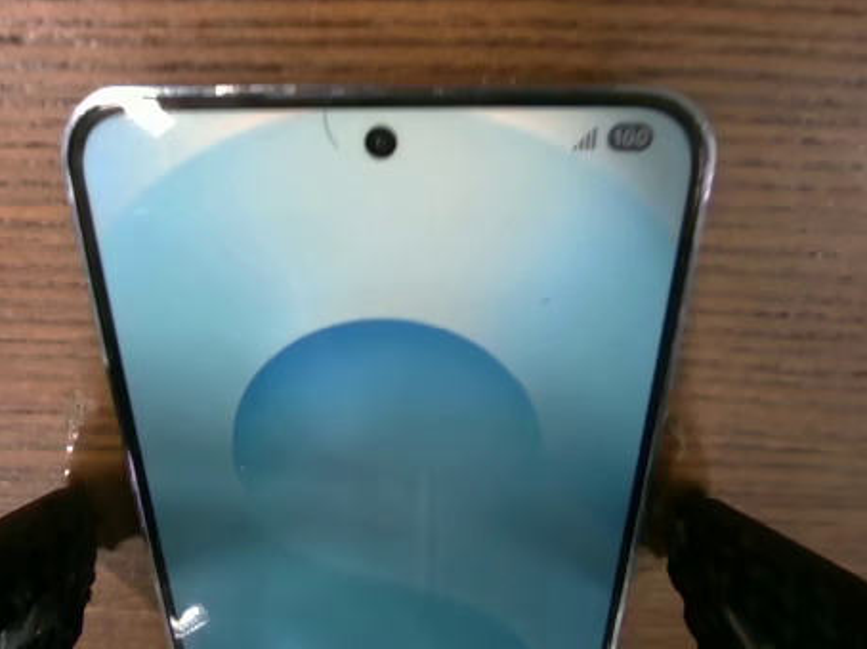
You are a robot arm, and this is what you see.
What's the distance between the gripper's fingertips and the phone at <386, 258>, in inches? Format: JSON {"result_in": 1.8}
